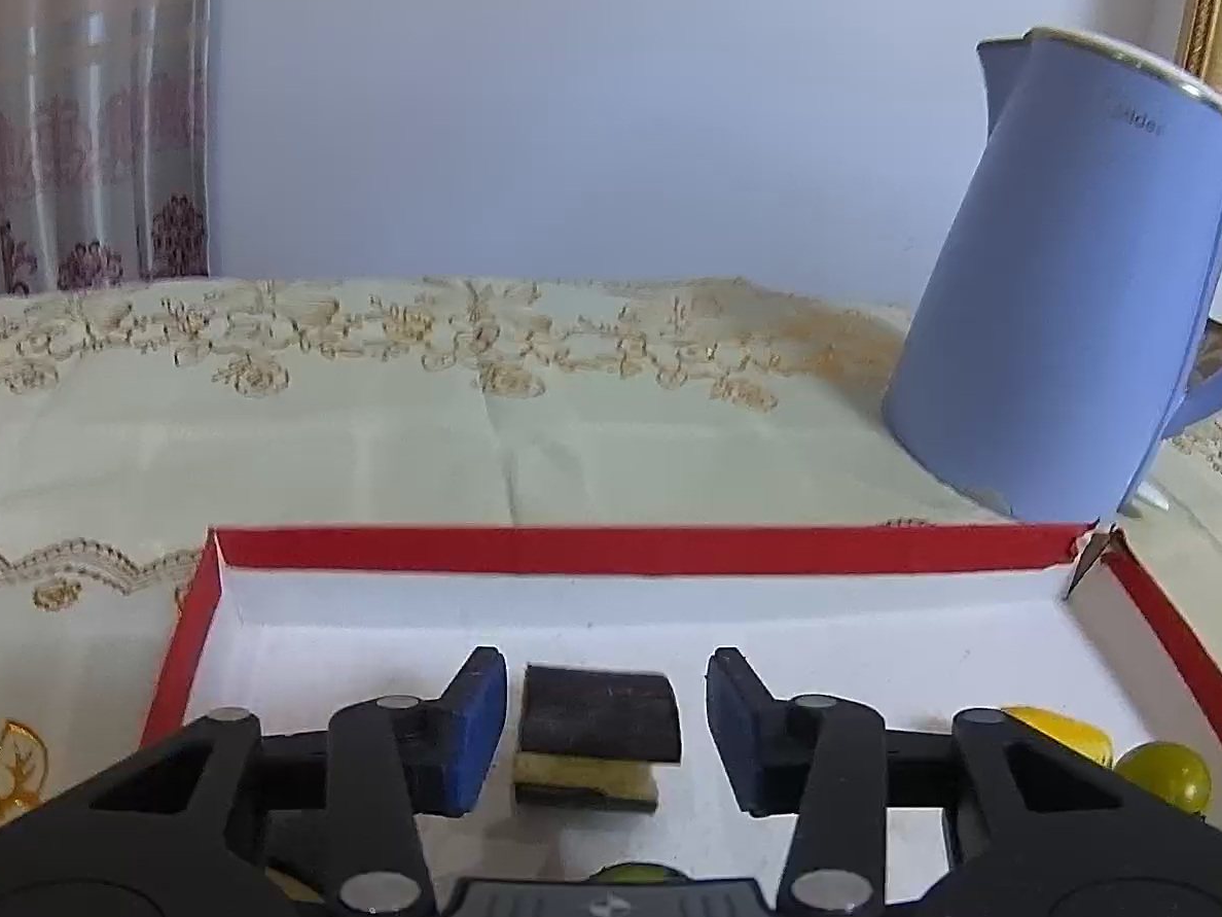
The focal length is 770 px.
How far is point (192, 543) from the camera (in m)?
0.232
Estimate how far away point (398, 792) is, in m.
0.076
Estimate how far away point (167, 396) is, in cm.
29.7
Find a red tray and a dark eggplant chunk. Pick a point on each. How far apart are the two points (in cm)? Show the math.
Red tray: at (645, 534), depth ≈ 22.2 cm
Dark eggplant chunk: at (600, 707), depth ≈ 16.4 cm
Gap in the image plane ≈ 3.7 cm
Depth gap = 22.2 - 16.4 = 5.8 cm
Distance = √(gap in the image plane² + depth gap²) = √(3.7² + 5.8²) = 6.9 cm
